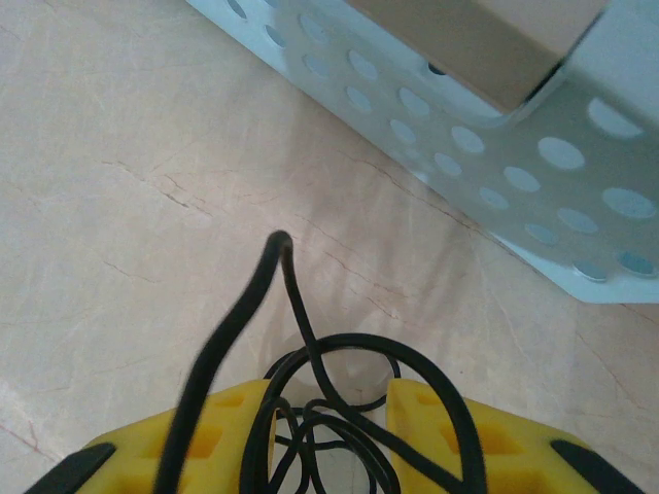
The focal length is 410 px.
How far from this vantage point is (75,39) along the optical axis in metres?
0.137

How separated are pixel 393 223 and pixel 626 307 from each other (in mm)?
75

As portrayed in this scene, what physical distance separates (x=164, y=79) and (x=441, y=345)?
0.123 metres

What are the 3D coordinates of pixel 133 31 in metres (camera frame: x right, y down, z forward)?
(-0.066, -0.075, 0.138)

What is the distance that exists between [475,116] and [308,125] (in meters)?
0.070

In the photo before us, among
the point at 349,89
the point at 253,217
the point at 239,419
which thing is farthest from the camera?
the point at 253,217

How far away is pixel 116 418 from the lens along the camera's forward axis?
0.113 metres

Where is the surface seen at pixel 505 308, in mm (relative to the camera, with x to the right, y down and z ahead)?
(54, 18, 121)

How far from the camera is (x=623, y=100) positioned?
0.143 ft

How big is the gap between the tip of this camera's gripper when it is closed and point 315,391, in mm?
24

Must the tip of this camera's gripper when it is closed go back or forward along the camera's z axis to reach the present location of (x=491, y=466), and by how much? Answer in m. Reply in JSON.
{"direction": "back", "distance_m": 0.036}

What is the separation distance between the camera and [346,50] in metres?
0.088

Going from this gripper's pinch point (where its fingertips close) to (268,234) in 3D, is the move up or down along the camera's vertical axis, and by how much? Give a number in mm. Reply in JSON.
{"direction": "up", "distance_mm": 39}

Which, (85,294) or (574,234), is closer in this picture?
(574,234)

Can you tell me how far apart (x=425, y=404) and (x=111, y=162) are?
117 millimetres

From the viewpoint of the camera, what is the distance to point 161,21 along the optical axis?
138 mm

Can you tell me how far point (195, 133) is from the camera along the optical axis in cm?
13.1

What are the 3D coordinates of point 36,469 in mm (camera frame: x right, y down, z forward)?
(-79, 61, 111)

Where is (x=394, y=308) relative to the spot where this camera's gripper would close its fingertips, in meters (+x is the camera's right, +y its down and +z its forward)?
(0.019, -0.017, 0.028)

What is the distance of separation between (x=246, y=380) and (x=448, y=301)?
0.064m

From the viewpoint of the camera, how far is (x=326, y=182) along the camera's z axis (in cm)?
12.8

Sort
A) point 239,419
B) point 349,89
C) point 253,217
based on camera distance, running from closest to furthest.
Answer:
point 239,419, point 349,89, point 253,217

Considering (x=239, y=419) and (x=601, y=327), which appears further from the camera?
(x=601, y=327)

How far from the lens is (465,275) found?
12.3cm

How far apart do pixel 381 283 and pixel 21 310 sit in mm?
108

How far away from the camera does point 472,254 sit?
12.4cm
